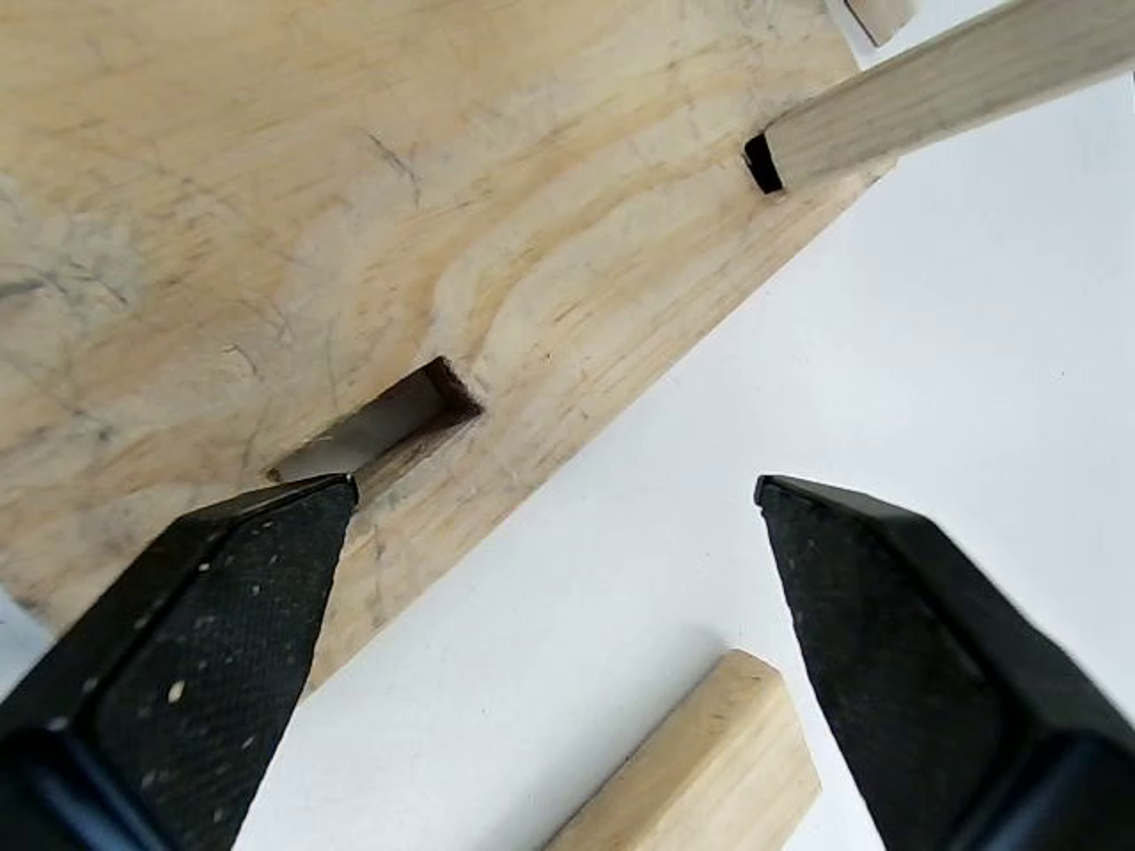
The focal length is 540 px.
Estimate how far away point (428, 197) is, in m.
0.110
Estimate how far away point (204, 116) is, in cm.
9.6
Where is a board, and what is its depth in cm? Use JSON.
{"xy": [273, 204], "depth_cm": 10.0}
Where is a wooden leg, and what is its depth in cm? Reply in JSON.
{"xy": [1031, 52], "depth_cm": 10.8}
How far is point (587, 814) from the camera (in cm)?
12.4
